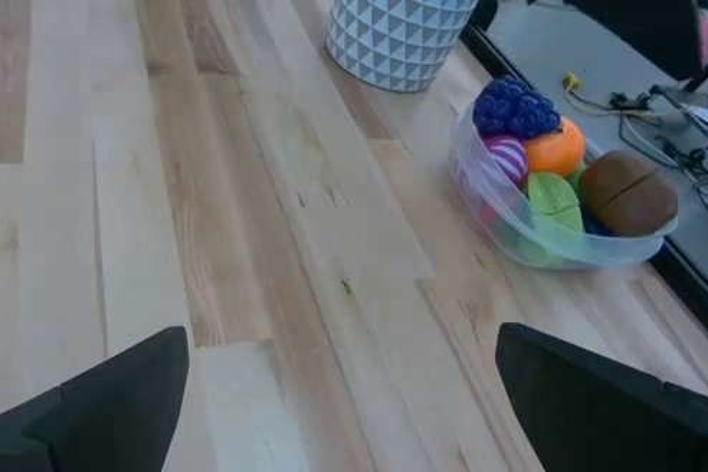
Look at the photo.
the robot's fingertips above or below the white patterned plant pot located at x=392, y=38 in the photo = below
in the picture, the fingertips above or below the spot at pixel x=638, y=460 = above
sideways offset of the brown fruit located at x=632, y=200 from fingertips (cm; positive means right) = 23
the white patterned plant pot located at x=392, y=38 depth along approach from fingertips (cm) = 38
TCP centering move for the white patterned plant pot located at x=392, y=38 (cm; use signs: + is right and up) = [7, 10]
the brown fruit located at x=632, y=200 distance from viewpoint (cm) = 33
